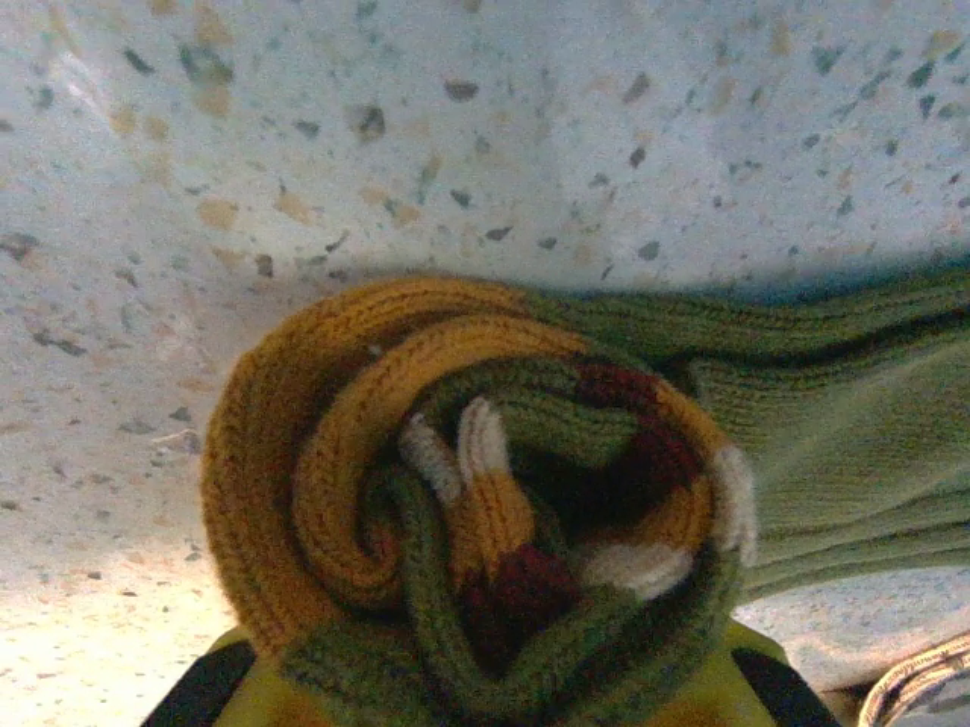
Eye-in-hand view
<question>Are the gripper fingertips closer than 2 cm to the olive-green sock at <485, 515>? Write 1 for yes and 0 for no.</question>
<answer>0</answer>
